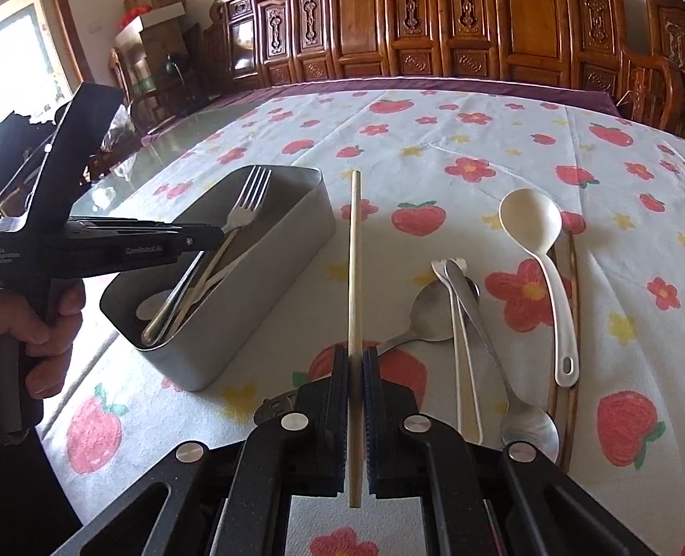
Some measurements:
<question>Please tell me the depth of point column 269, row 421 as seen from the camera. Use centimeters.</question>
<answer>8.0 centimeters</answer>
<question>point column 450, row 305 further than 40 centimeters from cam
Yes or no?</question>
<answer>No</answer>
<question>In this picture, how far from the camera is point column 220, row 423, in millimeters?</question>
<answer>193 millimeters</answer>
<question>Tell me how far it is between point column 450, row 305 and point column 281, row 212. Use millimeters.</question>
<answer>209 millimeters</answer>
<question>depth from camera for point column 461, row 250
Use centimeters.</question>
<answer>25.6 centimeters</answer>
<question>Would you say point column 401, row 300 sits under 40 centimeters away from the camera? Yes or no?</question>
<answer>Yes</answer>
